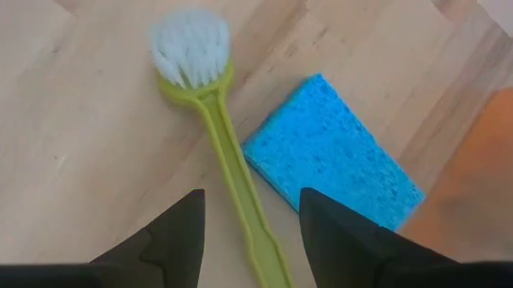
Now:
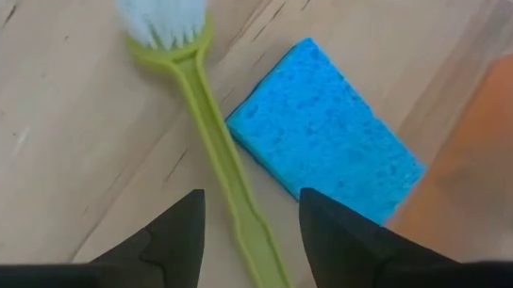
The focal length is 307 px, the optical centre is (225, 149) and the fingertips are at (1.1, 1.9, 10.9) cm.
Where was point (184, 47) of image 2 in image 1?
[208, 85]
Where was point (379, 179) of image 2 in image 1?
[381, 203]
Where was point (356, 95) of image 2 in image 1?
[361, 125]
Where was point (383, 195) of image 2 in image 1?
[384, 218]
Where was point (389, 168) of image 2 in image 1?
[391, 193]
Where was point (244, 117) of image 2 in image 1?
[259, 145]
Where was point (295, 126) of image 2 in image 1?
[305, 154]
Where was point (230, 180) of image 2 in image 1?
[244, 203]
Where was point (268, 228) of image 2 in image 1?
[278, 246]
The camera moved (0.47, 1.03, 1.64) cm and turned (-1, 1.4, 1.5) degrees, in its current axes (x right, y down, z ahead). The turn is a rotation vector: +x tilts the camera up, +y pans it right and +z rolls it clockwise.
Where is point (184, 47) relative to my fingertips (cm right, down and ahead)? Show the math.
Match in image 1: (208, 85)
Lens distortion: small
Without the rotation = (208, 85) rotated by (1, -1.4, -1.5) degrees = (199, 80)
Disparity in y = 80 - 47 = 33 px
Pixels from centre = 80 - 149 = -69 px
Depth = (focal length * move down - pixels from centre * move ahead) / disparity = (307 * 1.03 - (-69) * 1.64) / 33 = (316.21 - (-113.16)) / 33 = 429.37 / 33 = 13.0 cm
Right of the camera = (x - centre x) * depth / focal length = (184 - 225) * 13.0 / 307 = -1.7 cm
Down from the camera = (y - centre y) * depth / focal length = (47 - 149) * 13.0 / 307 = -4.3 cm
From the fingertips = (right, down, depth) - fingertips = (-1.7, -4.3, 13.0) - (1.1, 1.9, 10.9) = (-2.8, -6.2, 2.1) cm
Would the fingertips close on that exact spot? no
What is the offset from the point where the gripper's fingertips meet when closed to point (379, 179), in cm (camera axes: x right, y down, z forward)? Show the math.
Match in image 1: (381, 203)
Lens distortion: small
Without the rotation = (381, 203) rotated by (1, -1.4, -1.5) degrees = (373, 193)
Disparity in y = 193 - 179 = 14 px
Pixels from centre = 193 - 149 = 44 px
Depth = (focal length * move down - pixels from centre * move ahead) / disparity = (307 * 1.03 - 44 * 1.64) / 14 = (316.21 - 72.16) / 14 = 244.05 / 14 = 17.4 cm
Right of the camera = (x - centre x) * depth / focal length = (379 - 225) * 17.4 / 307 = 8.7 cm
Down from the camera = (y - centre y) * depth / focal length = (179 - 149) * 17.4 / 307 = 1.7 cm
From the fingertips = (right, down, depth) - fingertips = (8.7, 1.7, 17.4) - (1.1, 1.9, 10.9) = (7.6, -0.2, 6.5) cm
Would the fingertips close on that exact spot? no
